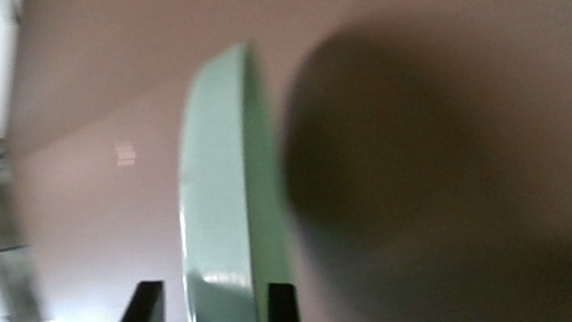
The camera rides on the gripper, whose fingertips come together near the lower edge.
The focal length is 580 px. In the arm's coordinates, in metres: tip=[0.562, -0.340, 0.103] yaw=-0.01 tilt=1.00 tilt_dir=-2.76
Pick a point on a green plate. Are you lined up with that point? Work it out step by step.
Green plate: at (229, 240)
Going straight down, the gripper lands at: (221, 312)
Gap right in the picture ≈ -0.010 m
Gap up in the picture ≈ 0.014 m
Picture right, in the arm's axes = (cos(yaw), sin(yaw)) = (cos(-0.01), sin(-0.01)) = (1.000, -0.010)
Picture up, in the arm's axes = (-sin(yaw), cos(yaw)) = (0.010, 1.000)
Move = gap right × picture right + gap up × picture up = -0.010 × (1.000, -0.010) + 0.014 × (0.010, 1.000) = (-0.010, 0.014) m
Goal = tip + move = (0.562, -0.340) + (-0.010, 0.014) = (0.552, -0.326) m
Distance to move = √((-0.010)² + 0.014²) = 0.017 m
Lined up (within 0.02 m)? 0.017 < 0.02, so yes
